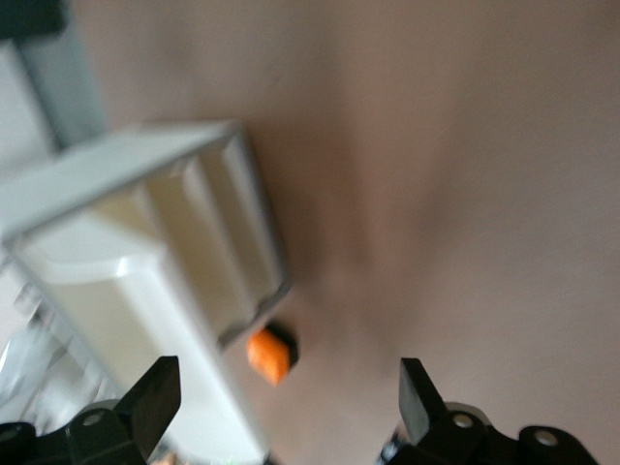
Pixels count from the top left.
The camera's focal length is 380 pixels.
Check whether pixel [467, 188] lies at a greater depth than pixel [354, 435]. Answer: No.
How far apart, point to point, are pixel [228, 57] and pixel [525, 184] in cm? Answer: 35.4 cm.
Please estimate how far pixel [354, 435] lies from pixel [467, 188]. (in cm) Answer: 60.8 cm.
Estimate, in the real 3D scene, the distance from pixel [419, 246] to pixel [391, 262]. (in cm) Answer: 4.9 cm.
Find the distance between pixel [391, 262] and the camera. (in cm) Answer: 43.0 cm.
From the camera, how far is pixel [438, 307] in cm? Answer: 41.6 cm.
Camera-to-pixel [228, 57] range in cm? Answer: 44.5 cm.
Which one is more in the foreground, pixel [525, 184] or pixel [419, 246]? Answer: Pixel [525, 184].
